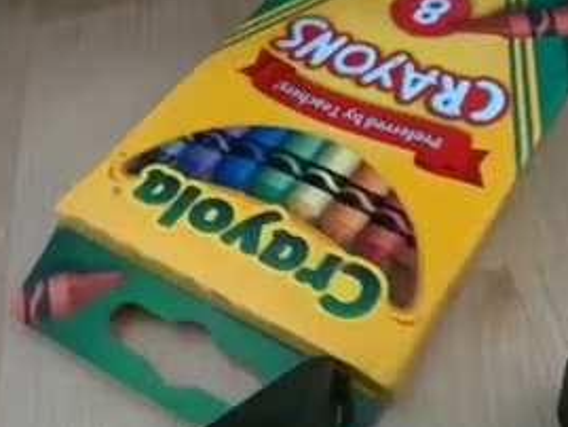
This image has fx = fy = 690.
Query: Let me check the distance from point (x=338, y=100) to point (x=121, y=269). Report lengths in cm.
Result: 5.2 cm
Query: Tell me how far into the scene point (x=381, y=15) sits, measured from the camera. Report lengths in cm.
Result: 14.8 cm
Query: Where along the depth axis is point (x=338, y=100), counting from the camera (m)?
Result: 0.135 m
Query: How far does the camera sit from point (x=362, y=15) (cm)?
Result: 14.9 cm
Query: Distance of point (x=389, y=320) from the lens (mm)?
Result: 108 mm
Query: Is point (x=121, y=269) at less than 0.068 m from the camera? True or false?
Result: False
